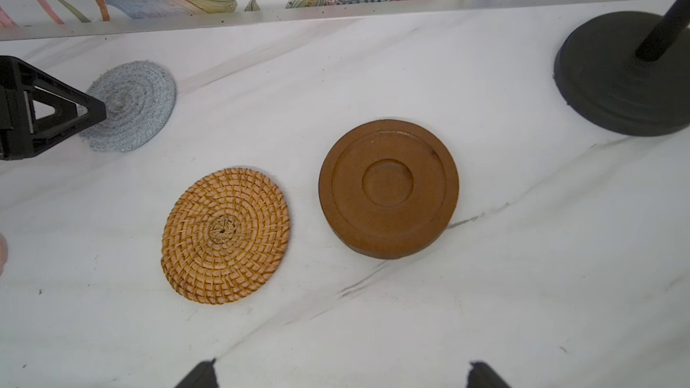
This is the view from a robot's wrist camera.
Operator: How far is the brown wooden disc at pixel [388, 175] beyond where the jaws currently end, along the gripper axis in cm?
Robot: 18.2 cm.
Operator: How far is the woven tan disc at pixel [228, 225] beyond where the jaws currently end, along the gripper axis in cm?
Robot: 16.6 cm.
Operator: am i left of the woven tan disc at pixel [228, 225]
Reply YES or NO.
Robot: NO.
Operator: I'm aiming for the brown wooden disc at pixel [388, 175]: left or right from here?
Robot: Right.
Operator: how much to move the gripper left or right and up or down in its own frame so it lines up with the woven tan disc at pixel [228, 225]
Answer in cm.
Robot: Left 9.4 cm, down 4.6 cm.
